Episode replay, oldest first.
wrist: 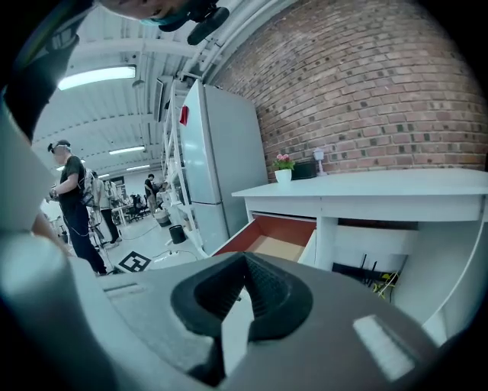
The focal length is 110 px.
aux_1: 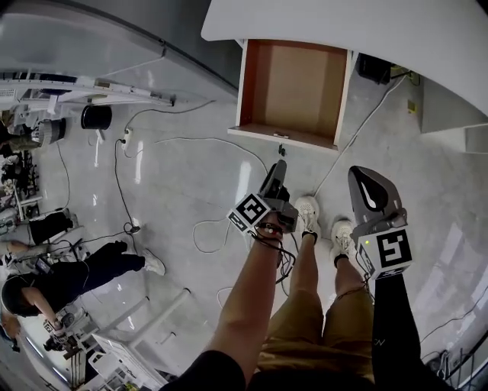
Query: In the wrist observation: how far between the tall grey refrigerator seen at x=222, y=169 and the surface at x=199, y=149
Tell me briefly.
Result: 7.5 inches
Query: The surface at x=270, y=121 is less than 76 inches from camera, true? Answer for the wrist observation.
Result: yes
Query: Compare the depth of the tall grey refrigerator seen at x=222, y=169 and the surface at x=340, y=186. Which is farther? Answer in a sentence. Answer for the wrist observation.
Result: I think the tall grey refrigerator seen at x=222, y=169.
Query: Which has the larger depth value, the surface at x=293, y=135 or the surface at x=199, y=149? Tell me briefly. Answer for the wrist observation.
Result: Farther: the surface at x=293, y=135
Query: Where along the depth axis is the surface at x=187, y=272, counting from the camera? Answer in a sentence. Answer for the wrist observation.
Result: It's roughly 2.7 inches from the lens.
